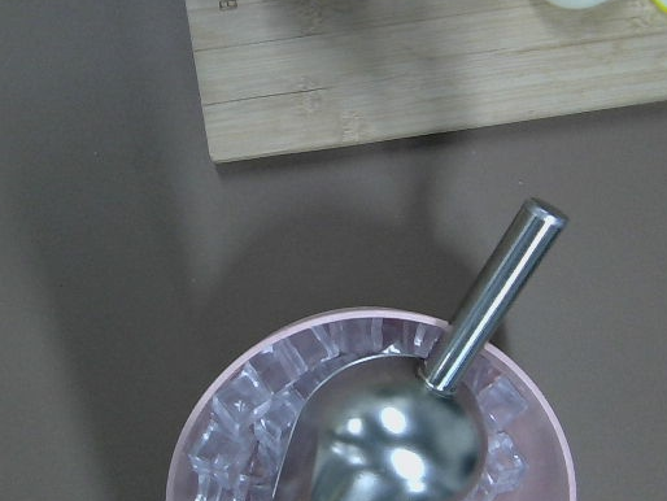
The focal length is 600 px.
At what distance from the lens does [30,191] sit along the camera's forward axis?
14.19 inches

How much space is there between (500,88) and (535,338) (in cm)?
15.6

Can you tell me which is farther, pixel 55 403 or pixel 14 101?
pixel 55 403

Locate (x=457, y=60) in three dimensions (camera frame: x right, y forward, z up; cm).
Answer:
(7.1, 34.6, 11.0)

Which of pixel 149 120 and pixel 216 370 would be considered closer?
pixel 149 120

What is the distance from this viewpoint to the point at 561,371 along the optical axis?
1.272ft

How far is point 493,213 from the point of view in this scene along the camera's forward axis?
1.222 ft

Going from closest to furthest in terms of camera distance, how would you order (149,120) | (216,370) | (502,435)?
1. (502,435)
2. (149,120)
3. (216,370)

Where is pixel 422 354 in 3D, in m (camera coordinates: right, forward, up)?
(0.044, 0.303, -0.052)

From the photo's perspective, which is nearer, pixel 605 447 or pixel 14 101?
pixel 14 101

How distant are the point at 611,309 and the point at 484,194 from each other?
10.9 centimetres

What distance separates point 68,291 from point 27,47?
149mm

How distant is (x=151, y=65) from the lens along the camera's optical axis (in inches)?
13.88

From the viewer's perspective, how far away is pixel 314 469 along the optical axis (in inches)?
11.40

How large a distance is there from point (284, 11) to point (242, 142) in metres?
0.078

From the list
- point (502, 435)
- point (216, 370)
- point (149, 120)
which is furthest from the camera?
point (216, 370)

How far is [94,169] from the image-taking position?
360 mm

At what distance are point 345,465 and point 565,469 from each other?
10.9cm

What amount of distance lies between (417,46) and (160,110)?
157mm

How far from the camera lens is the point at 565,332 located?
384mm

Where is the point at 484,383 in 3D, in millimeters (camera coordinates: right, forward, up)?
(78, 316, -69)

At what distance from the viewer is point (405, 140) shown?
1.195ft

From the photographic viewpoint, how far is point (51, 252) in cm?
36.6
